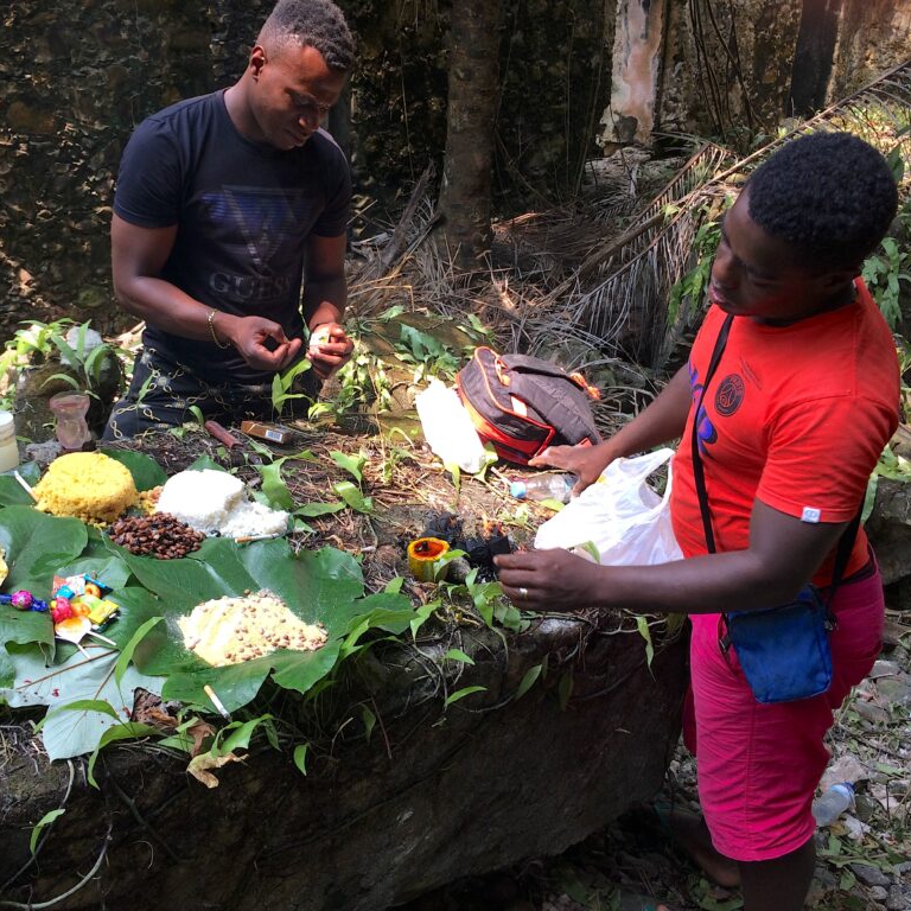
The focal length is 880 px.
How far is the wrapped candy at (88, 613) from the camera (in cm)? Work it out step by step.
Edge pixels: (79, 574), (79, 644)
Real size ≈ 15.7 cm
Size in the image = 644 − 574 = 70 px
Depth = focal length × real size / size in the image = 880 × 15.7 / 70 = 197.4 cm
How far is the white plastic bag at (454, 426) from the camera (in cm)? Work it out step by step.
Edge pixels: (429, 382), (476, 474)
Real size ≈ 36.0 cm
Size in the image = √((476 − 429)² + (474 − 382)²) = 103 px
Depth = focal length × real size / size in the image = 880 × 36.0 / 103 = 307.6 cm
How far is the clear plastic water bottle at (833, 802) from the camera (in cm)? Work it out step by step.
Edge pixels: (814, 818), (853, 788)
Real size ≈ 16.6 cm
Size in the image = √((853 − 814)² + (818 − 788)²) = 49 px
Depth = focal length × real size / size in the image = 880 × 16.6 / 49 = 298.1 cm
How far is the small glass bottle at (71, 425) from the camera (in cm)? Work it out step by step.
Edge pixels: (71, 391), (71, 451)
Real size ≈ 17.9 cm
Size in the image = 451 − 391 = 60 px
Depth = focal length × real size / size in the image = 880 × 17.9 / 60 = 262.5 cm
